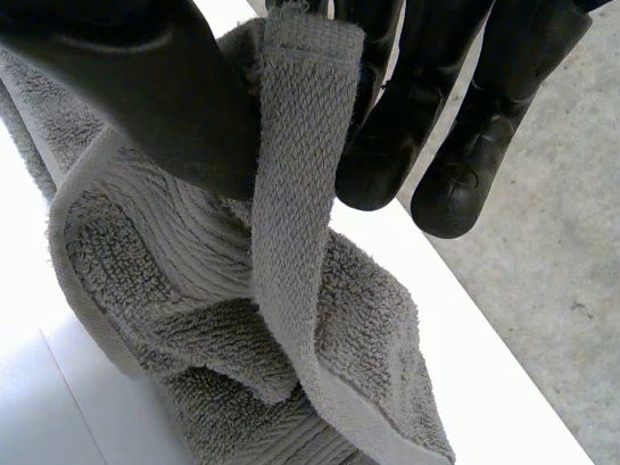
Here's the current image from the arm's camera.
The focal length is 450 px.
Point (597, 100) is at a depth of 534 mm.
Measured point to point, point (513, 185) and point (567, 416) are 316 mm apart.
Point (513, 185) and point (17, 243) differ in depth, and the closer of them is point (17, 243).
